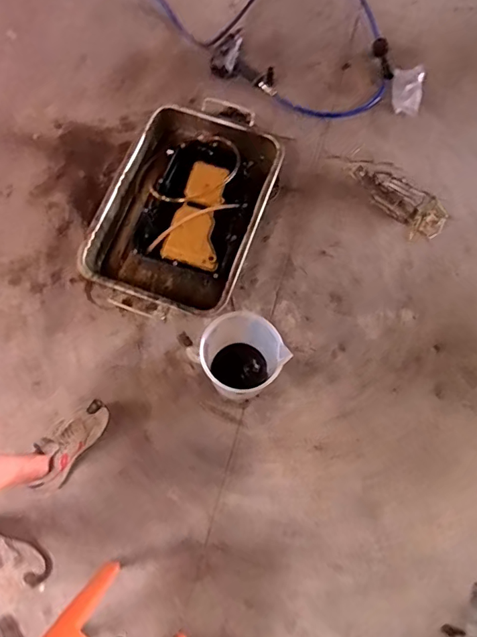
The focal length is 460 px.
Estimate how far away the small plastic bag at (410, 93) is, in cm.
155.6
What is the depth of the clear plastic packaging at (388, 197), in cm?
144.1
